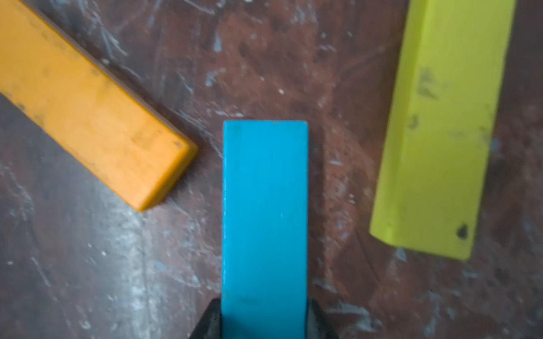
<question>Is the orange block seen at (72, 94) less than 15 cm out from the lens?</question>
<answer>yep</answer>
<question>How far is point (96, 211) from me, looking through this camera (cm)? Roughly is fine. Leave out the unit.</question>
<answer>10</answer>
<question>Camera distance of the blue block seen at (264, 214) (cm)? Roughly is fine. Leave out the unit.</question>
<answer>8</answer>
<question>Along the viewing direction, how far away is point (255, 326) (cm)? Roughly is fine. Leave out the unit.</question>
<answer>8</answer>
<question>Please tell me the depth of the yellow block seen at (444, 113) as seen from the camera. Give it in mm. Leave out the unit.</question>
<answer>87</answer>
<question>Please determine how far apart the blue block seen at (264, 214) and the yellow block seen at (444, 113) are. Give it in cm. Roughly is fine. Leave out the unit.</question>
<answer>7</answer>
